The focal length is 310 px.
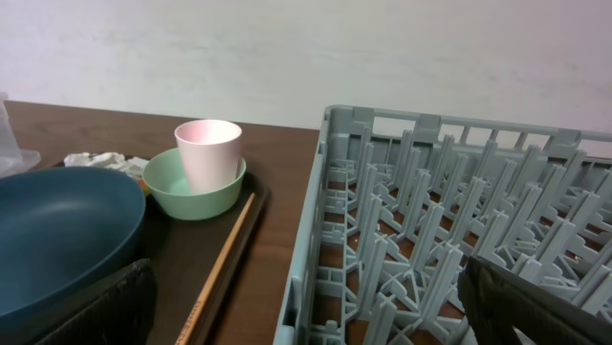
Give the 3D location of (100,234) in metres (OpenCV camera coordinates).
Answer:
(-0.213, 0.066, 0.324)

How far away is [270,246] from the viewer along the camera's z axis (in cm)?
33.4

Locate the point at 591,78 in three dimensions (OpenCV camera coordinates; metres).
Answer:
(0.475, -0.153, 0.507)

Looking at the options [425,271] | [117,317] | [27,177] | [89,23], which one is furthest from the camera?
[89,23]

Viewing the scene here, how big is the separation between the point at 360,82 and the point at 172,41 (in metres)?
0.348

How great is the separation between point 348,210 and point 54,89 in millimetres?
658

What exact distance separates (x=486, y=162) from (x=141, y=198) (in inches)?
16.30

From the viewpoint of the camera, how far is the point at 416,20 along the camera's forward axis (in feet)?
1.631

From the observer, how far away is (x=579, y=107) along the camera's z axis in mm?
532

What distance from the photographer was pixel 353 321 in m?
0.255

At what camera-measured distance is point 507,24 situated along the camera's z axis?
1.587ft

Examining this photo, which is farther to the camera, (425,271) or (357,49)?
(357,49)

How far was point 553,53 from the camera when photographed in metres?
0.495

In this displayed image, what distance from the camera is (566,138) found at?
0.393 m

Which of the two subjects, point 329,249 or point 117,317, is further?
point 329,249

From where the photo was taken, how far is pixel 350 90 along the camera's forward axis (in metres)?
0.566

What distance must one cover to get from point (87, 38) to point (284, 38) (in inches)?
14.67

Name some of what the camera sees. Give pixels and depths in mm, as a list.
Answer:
- cup (207, 152): 337 mm
- rack (431, 220): 266 mm
